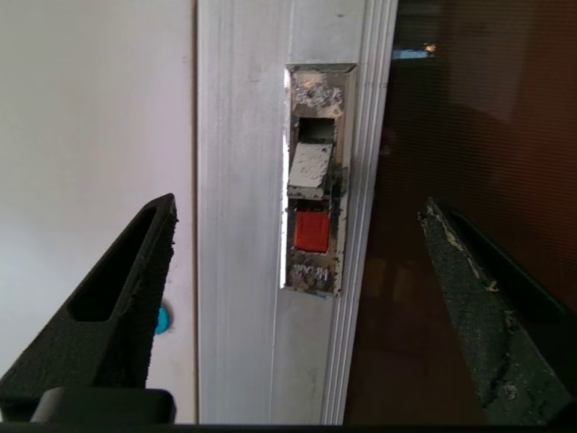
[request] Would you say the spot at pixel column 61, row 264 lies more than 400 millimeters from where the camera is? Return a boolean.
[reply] True
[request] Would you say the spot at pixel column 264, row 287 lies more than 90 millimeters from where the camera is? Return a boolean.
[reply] True
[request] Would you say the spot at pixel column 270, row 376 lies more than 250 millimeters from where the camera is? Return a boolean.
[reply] False
